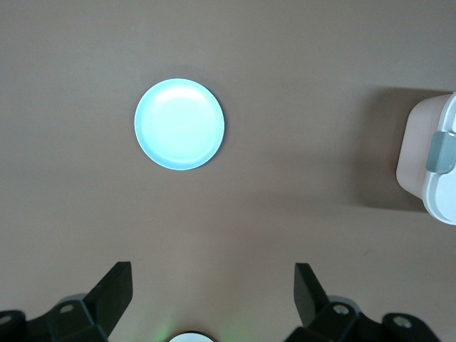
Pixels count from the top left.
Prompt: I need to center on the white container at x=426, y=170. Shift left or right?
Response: It's right for the white container at x=426, y=170.

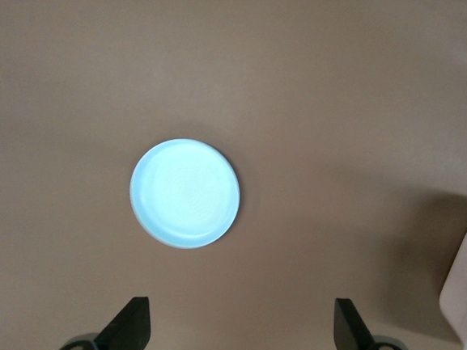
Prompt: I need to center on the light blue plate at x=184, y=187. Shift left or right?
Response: It's left for the light blue plate at x=184, y=187.

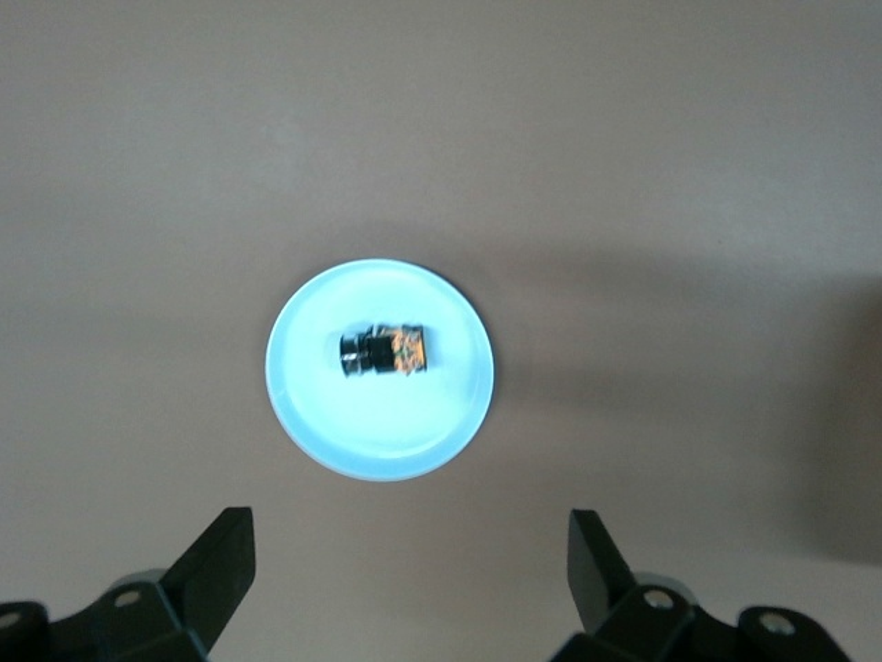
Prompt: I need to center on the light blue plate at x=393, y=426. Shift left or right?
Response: It's left for the light blue plate at x=393, y=426.

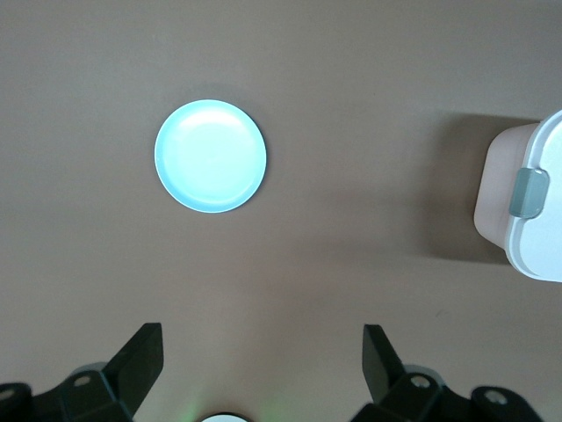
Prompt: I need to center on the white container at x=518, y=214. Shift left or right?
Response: It's right for the white container at x=518, y=214.

